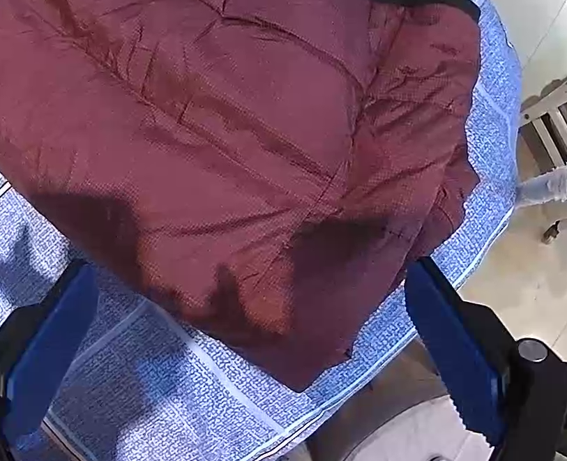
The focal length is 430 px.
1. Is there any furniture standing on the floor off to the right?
Yes, part of a pale piece of furniture with legs shows at the right edge.
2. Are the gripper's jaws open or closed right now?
The gripper is open, with its two blue jaws spread wide apart.
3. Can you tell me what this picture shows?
A dark red quilted garment lies on a blue cloth with pale lines, with a gripper's two blue jaws reaching in from the sides and a light floor beyond.
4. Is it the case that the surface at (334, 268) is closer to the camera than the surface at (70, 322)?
Nope
